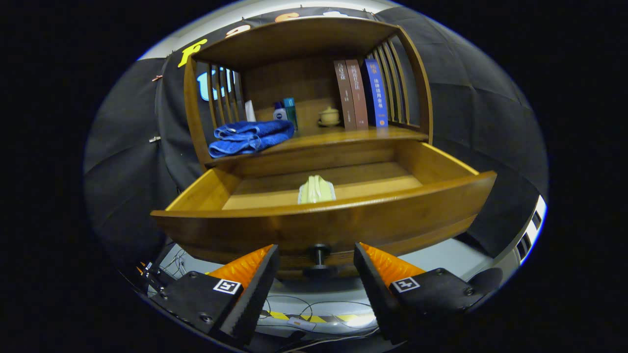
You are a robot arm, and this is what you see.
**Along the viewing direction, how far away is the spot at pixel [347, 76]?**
36.1 centimetres

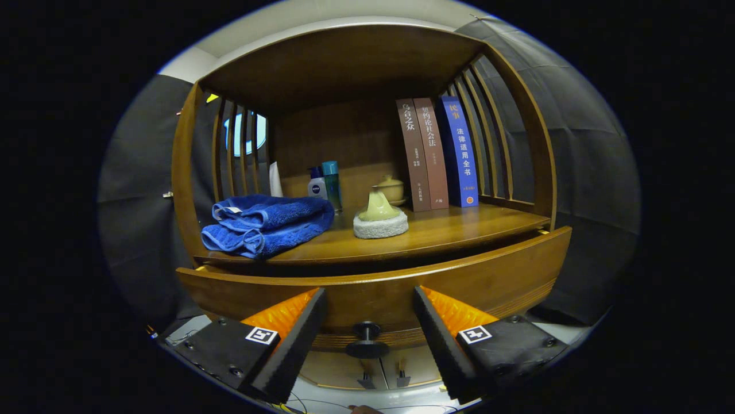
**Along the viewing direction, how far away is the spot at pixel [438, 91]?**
39.8 centimetres

